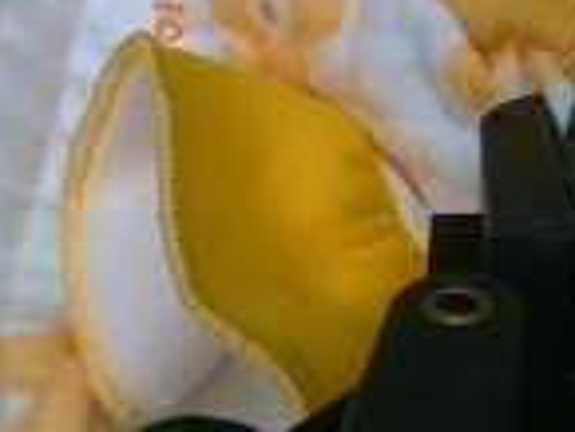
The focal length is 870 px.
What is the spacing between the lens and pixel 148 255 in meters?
0.103

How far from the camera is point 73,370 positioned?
11.1 centimetres

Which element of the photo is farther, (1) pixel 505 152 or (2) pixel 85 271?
(2) pixel 85 271

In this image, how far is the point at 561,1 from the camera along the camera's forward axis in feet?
0.293

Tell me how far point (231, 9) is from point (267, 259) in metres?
0.043

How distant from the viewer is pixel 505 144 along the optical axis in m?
0.083

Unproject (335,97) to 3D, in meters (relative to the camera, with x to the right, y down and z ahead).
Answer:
(0.006, -0.015, 0.106)

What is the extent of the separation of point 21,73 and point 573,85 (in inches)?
2.97

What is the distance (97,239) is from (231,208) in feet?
0.063

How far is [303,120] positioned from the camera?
100 mm

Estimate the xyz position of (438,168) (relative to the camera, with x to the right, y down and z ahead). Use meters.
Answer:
(0.017, -0.005, 0.096)

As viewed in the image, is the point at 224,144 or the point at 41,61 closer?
the point at 224,144

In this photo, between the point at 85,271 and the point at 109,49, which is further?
the point at 109,49

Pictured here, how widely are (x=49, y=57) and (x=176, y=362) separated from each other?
2.04 inches

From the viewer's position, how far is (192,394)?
0.111 m

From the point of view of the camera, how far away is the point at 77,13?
0.137m

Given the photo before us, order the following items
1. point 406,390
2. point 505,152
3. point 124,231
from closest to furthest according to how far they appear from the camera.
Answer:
point 406,390
point 505,152
point 124,231

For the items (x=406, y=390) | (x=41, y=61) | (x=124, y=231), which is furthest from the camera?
(x=41, y=61)

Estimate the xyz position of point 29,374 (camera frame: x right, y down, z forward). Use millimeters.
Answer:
(-28, 18, 110)

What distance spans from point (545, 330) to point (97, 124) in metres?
0.059

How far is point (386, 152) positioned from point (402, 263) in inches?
0.51

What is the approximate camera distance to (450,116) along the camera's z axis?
95mm

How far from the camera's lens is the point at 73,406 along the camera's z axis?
11.0 cm
